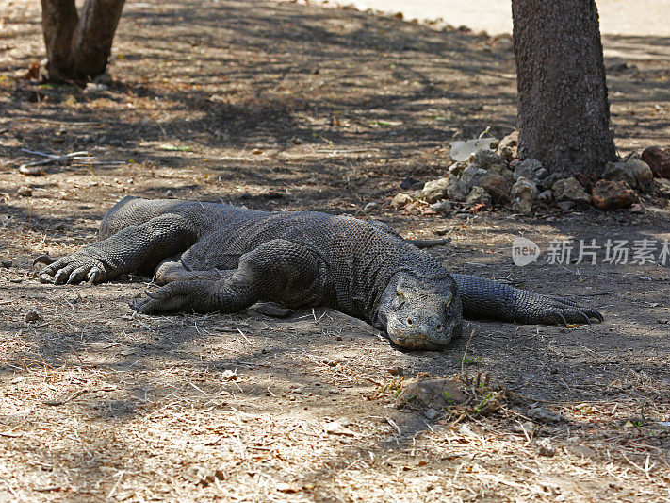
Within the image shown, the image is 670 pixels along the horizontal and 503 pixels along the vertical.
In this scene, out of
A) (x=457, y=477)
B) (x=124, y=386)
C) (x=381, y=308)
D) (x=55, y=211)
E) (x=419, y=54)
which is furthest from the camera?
(x=419, y=54)

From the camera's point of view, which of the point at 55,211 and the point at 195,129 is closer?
the point at 55,211

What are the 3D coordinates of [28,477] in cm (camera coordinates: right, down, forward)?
(-97, 71, 504)

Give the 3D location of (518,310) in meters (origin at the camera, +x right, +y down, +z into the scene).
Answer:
(1.01, 0.33, 8.74)

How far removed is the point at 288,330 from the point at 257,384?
143 cm

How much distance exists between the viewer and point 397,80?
916 inches

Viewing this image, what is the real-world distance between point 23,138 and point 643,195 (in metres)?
7.13

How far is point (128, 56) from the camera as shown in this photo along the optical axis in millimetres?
24080

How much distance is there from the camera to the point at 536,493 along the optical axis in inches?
201

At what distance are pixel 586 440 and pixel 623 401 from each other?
710 mm

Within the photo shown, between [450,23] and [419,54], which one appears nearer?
[419,54]

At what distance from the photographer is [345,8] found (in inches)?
1292

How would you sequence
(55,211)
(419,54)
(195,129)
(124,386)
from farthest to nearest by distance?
(419,54) > (195,129) > (55,211) > (124,386)

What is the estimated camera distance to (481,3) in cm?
4001

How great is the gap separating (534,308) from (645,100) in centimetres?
1357

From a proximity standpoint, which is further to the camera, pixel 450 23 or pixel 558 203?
pixel 450 23

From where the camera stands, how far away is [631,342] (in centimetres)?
792

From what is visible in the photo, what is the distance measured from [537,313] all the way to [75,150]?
8909 millimetres

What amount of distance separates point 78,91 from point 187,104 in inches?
58.5

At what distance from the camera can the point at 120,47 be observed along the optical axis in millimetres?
24785

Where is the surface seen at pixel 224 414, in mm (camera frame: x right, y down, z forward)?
(-417, 617, 6041)

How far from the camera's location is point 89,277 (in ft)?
31.2

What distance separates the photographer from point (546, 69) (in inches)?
512
